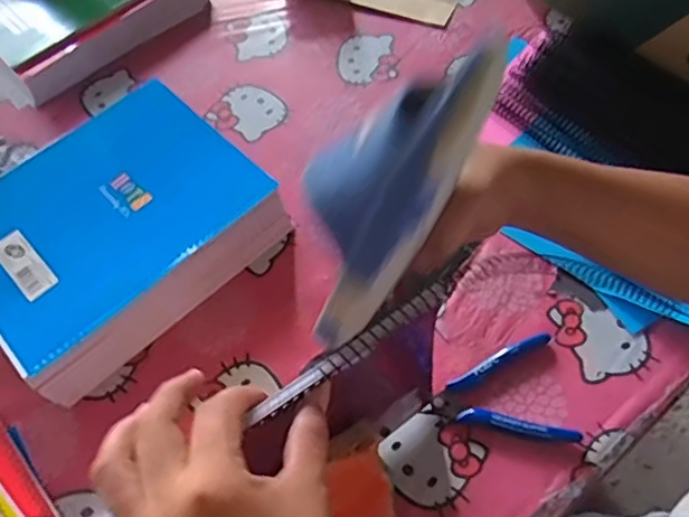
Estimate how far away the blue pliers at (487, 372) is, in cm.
50.4
